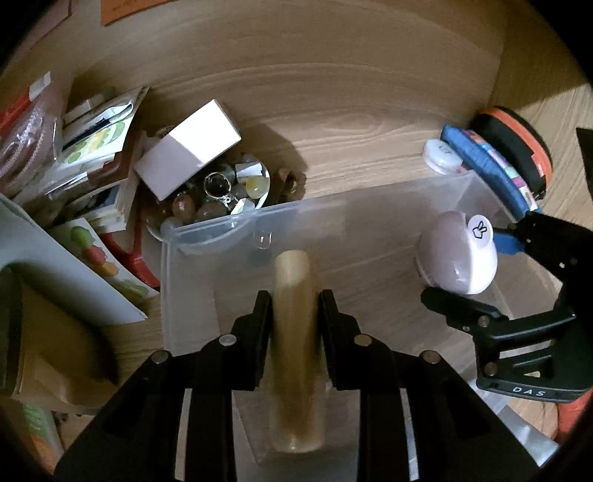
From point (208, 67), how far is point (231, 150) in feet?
0.26

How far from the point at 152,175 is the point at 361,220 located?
0.15 m

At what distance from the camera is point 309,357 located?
9.1cm

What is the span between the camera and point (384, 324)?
159mm

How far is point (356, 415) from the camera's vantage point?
119 mm

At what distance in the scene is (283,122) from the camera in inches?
8.12

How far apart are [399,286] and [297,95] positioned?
19.8 cm

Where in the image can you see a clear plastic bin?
(207, 282)

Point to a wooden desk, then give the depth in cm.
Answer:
(333,122), 22.4 cm

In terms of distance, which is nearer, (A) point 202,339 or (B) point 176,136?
(B) point 176,136

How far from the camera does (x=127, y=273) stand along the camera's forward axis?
125mm

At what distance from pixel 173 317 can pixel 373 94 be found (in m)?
0.27

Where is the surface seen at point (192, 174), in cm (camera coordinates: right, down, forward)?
(-6.9, -4.3, 13.6)

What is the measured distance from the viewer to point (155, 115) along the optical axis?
0.15m

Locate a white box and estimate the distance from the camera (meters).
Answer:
[185, 163], 0.130 meters

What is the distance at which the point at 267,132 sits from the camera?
0.21 metres

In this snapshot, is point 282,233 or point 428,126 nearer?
point 282,233

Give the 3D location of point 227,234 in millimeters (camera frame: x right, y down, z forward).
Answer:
(-43, -3, 139)

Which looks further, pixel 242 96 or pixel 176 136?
pixel 242 96

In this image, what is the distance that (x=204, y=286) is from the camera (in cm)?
17.4
